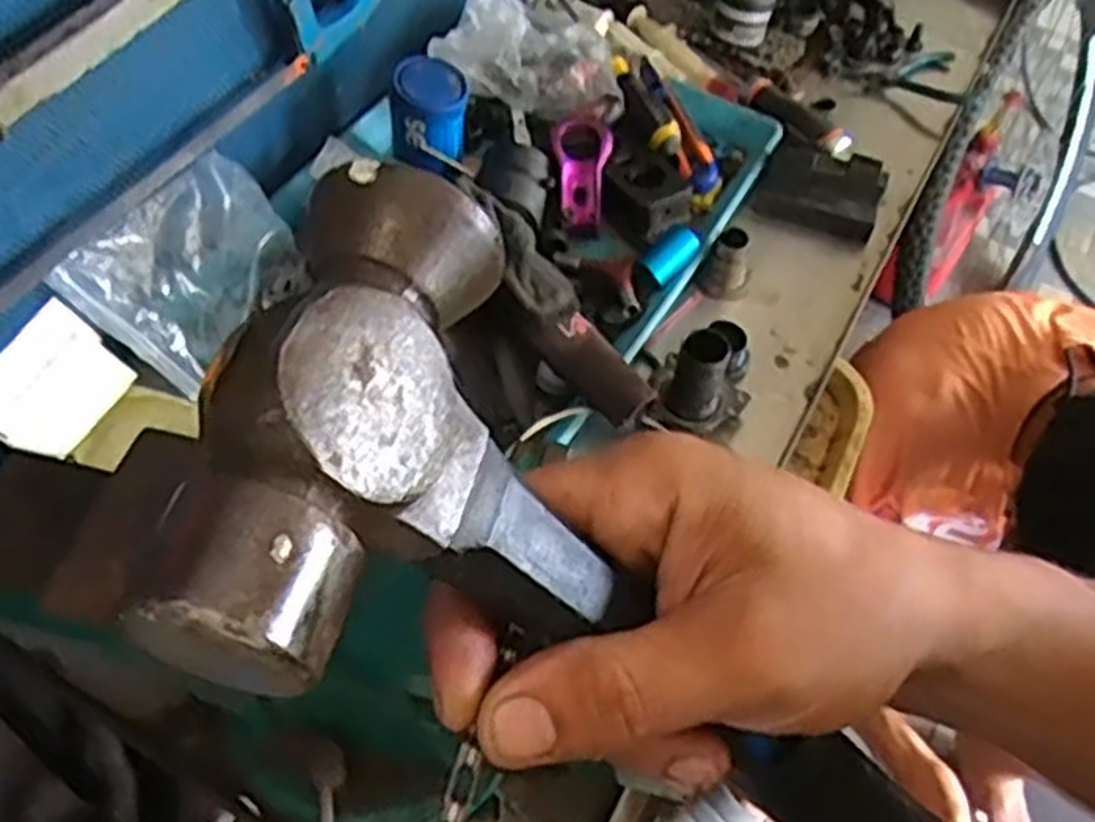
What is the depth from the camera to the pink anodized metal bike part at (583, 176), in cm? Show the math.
Edge pixels: (576, 116), (592, 237)
Physical span parallel to the image plane ~ 9.6 cm
Span in pixels = sqrt((592 - 576)**2 + (237 - 116)**2) = 122 px
Focal length ~ 990 px
Distance = focal length * physical span / span in pixels = 990 * 9.6 / 122 = 77.9 cm
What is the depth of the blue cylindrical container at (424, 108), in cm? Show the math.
Edge pixels: (428, 56), (428, 170)
Physical span parallel to the image plane ~ 8.6 cm
Span in pixels = 170 - 56 = 114 px
Distance = focal length * physical span / span in pixels = 990 * 8.6 / 114 = 74.7 cm
